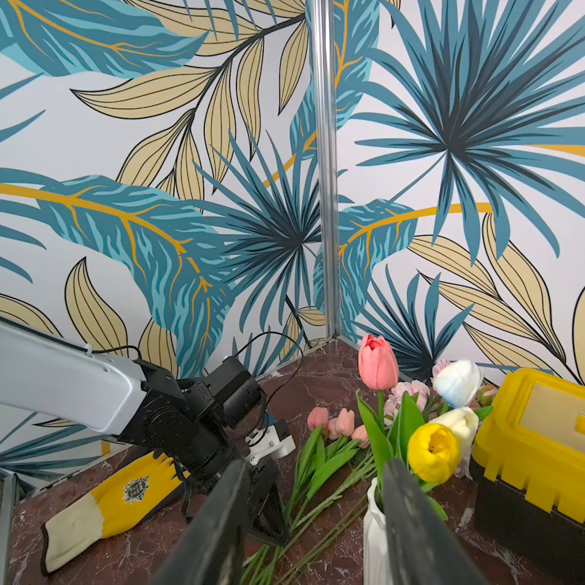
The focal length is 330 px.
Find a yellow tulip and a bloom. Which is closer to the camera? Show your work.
Yellow tulip: at (433, 441), depth ~ 22.4 cm
Bloom: at (319, 413), depth ~ 62.5 cm
Comparison: 22.4 < 62.5
Closer: yellow tulip
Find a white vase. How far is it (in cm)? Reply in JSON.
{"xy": [371, 545], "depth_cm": 33.4}
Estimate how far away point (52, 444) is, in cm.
61.4
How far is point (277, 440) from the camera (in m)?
0.48
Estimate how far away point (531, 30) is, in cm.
44.3
